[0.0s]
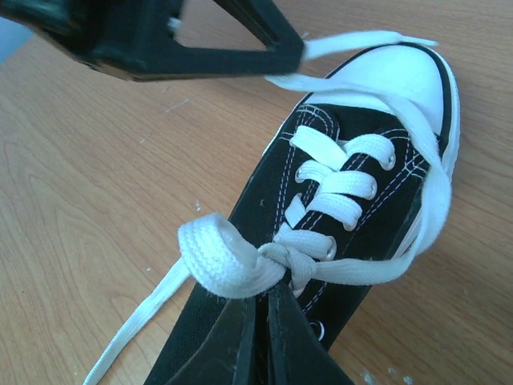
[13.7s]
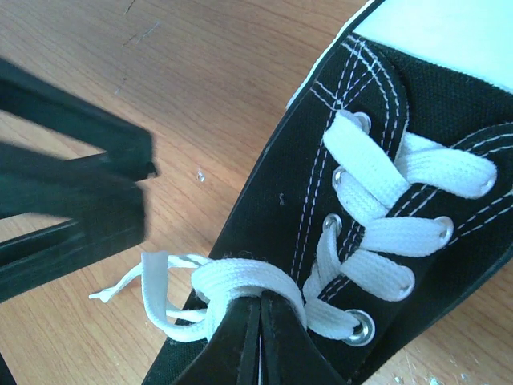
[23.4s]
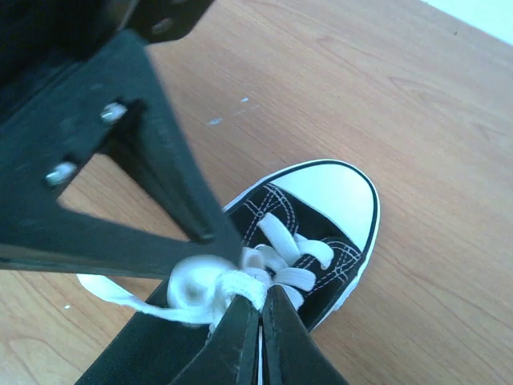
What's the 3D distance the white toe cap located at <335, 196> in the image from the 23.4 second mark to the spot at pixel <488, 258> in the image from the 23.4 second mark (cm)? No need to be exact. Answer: About 14 cm.
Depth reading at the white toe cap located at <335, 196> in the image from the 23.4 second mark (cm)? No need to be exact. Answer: About 19 cm.
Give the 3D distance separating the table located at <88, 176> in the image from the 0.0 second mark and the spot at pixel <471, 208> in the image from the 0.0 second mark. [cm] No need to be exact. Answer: About 27 cm.
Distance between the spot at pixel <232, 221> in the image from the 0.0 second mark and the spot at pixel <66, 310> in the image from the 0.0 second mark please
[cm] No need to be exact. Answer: About 14 cm.
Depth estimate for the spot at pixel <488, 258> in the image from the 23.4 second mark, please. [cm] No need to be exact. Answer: About 23 cm.
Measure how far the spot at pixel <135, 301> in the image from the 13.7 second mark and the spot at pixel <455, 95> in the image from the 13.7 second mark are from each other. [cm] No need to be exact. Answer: About 18 cm.
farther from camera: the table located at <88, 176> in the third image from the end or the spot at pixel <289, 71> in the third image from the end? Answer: The table located at <88, 176> in the third image from the end.
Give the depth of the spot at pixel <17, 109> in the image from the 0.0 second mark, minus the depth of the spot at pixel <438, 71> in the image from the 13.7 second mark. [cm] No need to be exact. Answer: 29 cm.
